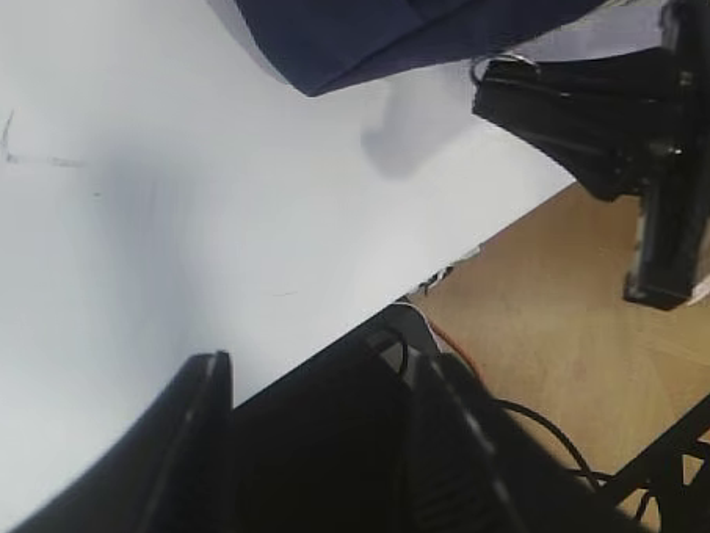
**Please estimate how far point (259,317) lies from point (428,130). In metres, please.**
0.126 metres

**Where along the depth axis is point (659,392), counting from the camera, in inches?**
60.1 inches

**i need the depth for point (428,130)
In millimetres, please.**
386 millimetres

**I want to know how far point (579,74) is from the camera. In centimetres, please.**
27.4 centimetres

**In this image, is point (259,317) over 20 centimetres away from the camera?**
Yes

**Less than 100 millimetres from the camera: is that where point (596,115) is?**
No

